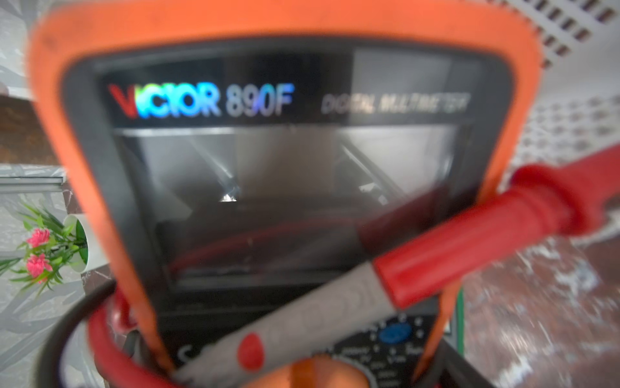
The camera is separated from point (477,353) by 8.7 in.
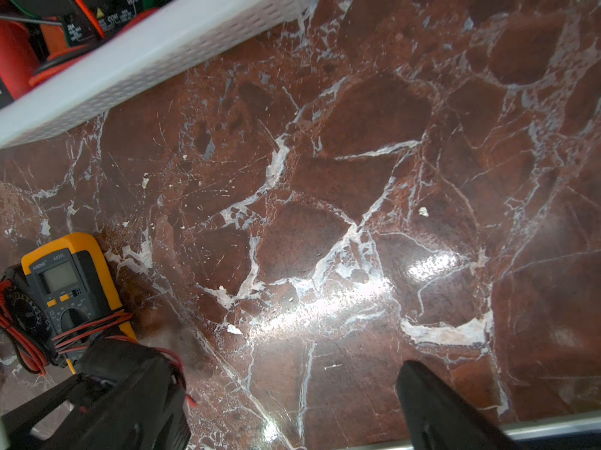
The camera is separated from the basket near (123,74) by 4.0 in.
